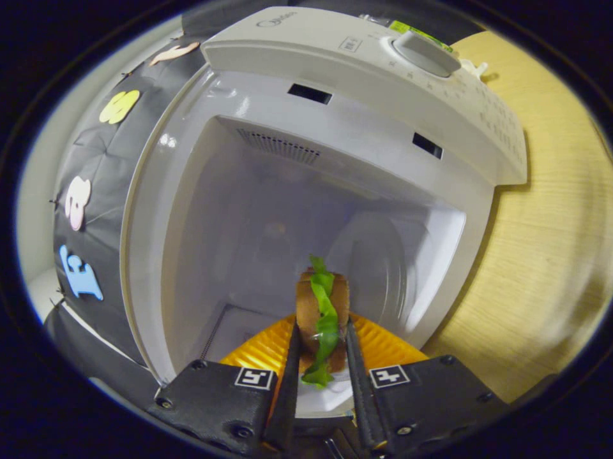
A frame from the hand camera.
the surface at (380, 226) camera range (inches) = 8.4
lens-to-surface at (234, 331) distance (inches) = 10.9
further back: the surface at (176, 108) or the surface at (477, 215) = surface at (477, 215)
measured depth of the surface at (306, 284) (inches) = 4.7
the surface at (272, 127) distance from viewpoint (inches) = 3.7
the surface at (477, 215) to the surface at (462, 285) dist (inches) = 2.2
